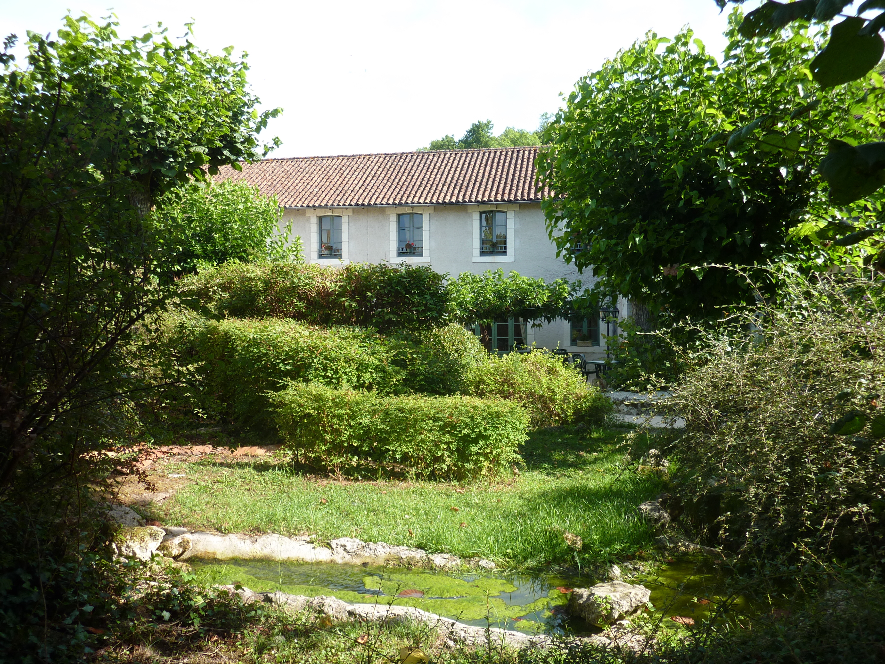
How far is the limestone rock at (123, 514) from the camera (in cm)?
496.9
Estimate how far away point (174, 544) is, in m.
4.531
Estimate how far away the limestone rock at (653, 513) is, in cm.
538.3
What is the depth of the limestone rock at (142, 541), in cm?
428.1
